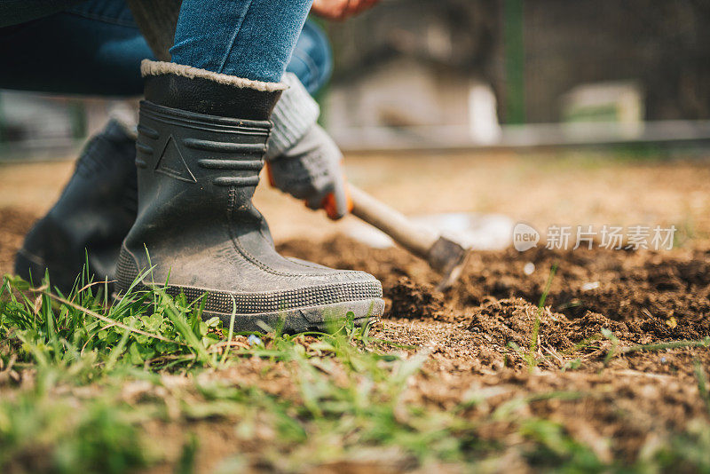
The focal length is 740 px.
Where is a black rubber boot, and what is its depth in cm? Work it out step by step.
Location: (222, 212)
Edge pixels: (145, 66), (294, 329)
Size in pixels = √((294 − 145)² + (329 − 66)²) = 302 px
Physical size ≈ 30.2 cm
Distance = focal length × physical size ÷ size in pixels = 740 × 30.2 ÷ 302 = 74.0 cm
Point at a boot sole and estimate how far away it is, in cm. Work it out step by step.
Location: (300, 316)
Edge pixels: (116, 300), (382, 311)
Size in pixels = √((382 − 116)² + (311 − 300)²) = 266 px
Physical size ≈ 25.6 cm
Distance = focal length × physical size ÷ size in pixels = 740 × 25.6 ÷ 266 = 71.2 cm
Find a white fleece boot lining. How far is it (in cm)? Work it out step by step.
Location: (209, 75)
Edge pixels: (140, 65), (286, 88)
Size in pixels = √((286 − 140)² + (88 − 65)²) = 148 px
Physical size ≈ 14.3 cm
Distance = focal length × physical size ÷ size in pixels = 740 × 14.3 ÷ 148 = 71.5 cm
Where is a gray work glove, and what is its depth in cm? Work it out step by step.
Location: (305, 154)
Edge pixels: (284, 75), (330, 217)
Size in pixels = √((330 − 284)² + (217 − 75)²) = 149 px
Physical size ≈ 17.3 cm
Distance = focal length × physical size ÷ size in pixels = 740 × 17.3 ÷ 149 = 85.9 cm
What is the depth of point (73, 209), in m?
0.920
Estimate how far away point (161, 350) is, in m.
0.644
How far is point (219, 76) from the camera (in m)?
0.702
